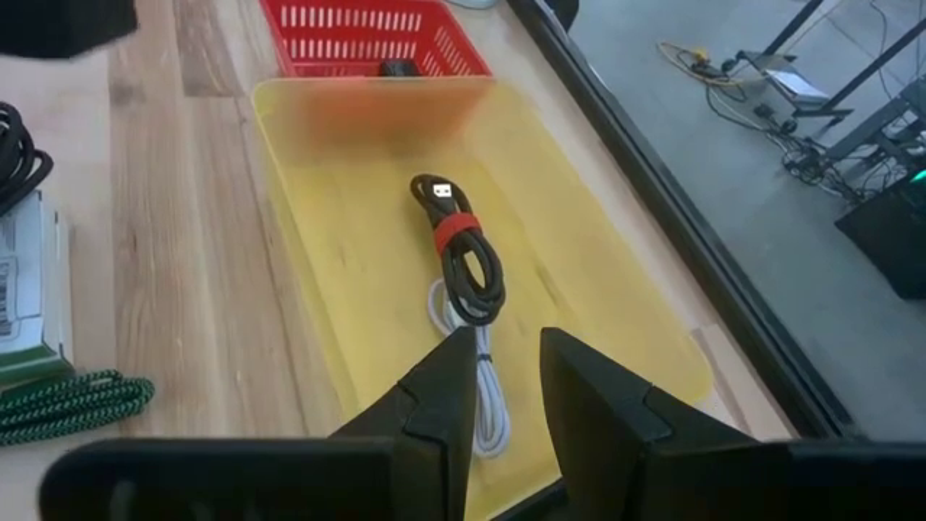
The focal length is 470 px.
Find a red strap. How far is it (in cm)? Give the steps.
Location: (457, 222)
Endpoints: (436, 241), (473, 215)
Size in pixels = sqrt((473 - 436)^2 + (241 - 215)^2) = 45 px
Real size: about 2.8 cm
Distance = focal length * real size / size in pixels = 470 * 2.8 / 45 = 29.2 cm
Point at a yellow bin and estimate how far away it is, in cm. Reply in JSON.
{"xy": [358, 132], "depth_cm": 33.2}
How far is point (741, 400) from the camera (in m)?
0.340
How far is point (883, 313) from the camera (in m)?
2.001
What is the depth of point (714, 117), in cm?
251.4
